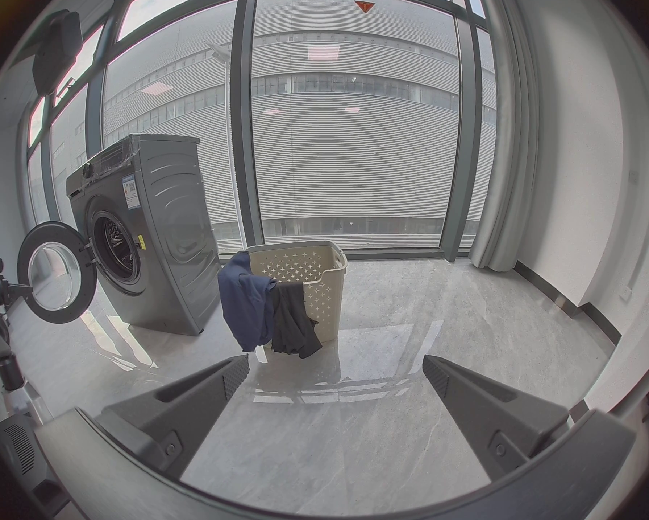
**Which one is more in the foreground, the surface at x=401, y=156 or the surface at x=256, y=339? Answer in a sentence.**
Measured from the camera, the closer of the surface at x=401, y=156 and the surface at x=256, y=339 is the surface at x=256, y=339.

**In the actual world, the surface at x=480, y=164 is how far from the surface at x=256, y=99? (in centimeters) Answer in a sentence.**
The direct distance between the surface at x=480, y=164 and the surface at x=256, y=99 works out to 161.2 centimetres.

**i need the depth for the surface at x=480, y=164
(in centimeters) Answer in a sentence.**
Relative to the camera, the surface at x=480, y=164 sits at a depth of 104.6 centimetres.

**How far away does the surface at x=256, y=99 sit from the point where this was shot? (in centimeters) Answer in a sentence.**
From where the picture was taken, the surface at x=256, y=99 is about 91.9 centimetres away.

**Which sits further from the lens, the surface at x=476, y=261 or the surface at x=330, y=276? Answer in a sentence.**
Of the pair the surface at x=330, y=276 and the surface at x=476, y=261, the one farther out is the surface at x=476, y=261.

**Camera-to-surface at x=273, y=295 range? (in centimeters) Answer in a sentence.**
The surface at x=273, y=295 is at a depth of 54.7 centimetres.

